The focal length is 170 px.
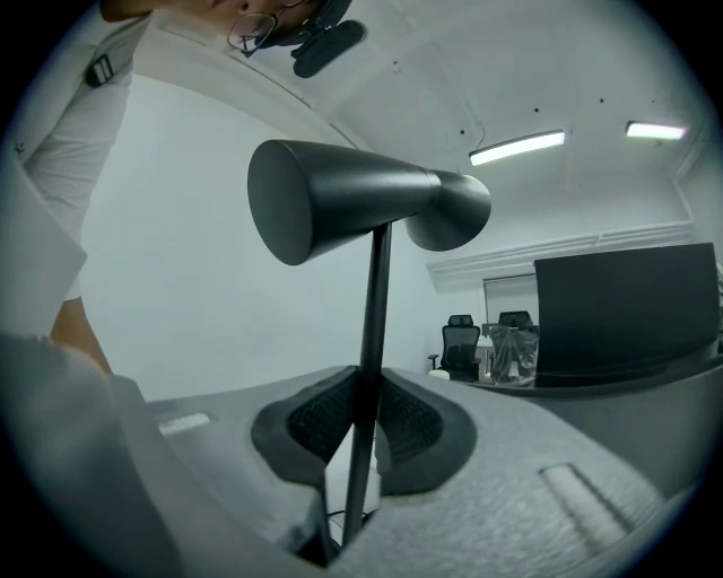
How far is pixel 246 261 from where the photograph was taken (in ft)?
2.76

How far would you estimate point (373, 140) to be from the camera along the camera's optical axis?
201.4 centimetres

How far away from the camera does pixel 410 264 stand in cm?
240.6

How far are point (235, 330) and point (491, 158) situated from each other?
2.83m

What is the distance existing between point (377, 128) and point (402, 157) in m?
0.61

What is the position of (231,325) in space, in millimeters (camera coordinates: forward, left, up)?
(741, 688, -211)

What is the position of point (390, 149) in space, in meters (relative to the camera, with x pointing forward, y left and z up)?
(2.131, -0.381, 1.998)

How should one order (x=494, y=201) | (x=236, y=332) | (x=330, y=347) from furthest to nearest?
(x=494, y=201), (x=330, y=347), (x=236, y=332)

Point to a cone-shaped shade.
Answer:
(339, 209)

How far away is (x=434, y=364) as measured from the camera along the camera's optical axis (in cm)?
210.8

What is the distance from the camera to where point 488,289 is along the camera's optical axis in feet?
9.10

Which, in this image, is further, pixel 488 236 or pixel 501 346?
pixel 488 236

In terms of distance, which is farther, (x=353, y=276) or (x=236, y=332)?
(x=353, y=276)

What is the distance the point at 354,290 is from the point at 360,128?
219.4cm

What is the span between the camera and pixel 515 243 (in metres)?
2.26

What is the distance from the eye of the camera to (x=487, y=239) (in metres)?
2.58

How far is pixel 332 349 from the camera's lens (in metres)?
1.21

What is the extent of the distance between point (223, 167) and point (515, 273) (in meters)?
3.89
